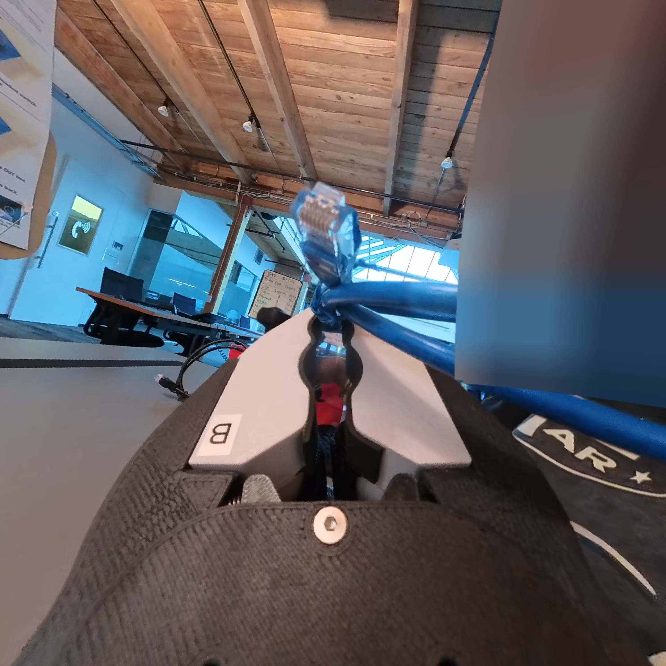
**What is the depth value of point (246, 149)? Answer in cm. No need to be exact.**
435 cm.

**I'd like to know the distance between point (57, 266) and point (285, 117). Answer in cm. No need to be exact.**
They're about 393 cm apart.

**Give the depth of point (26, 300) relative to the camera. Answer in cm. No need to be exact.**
Roughly 388 cm from the viewpoint.

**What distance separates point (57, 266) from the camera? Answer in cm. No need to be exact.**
Point (57, 266) sits about 412 cm away.

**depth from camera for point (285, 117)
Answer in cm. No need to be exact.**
Point (285, 117) sits about 311 cm away.

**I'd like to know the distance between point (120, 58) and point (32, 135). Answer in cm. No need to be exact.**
I get 467 cm.

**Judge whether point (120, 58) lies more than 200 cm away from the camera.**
yes

